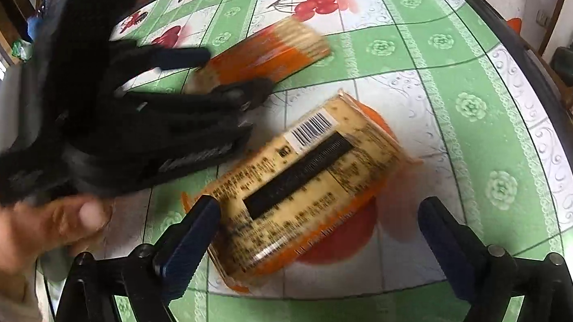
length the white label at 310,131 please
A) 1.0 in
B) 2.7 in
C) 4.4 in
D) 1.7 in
A
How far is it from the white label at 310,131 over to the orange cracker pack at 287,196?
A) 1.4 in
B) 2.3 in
A
